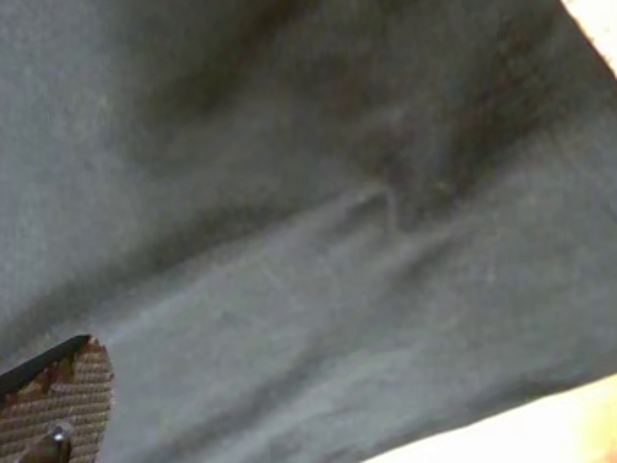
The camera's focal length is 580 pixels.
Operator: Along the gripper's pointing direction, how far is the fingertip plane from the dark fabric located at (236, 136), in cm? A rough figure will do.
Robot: approx. 7 cm
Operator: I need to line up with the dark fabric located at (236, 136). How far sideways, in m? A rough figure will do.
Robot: left 0.04 m
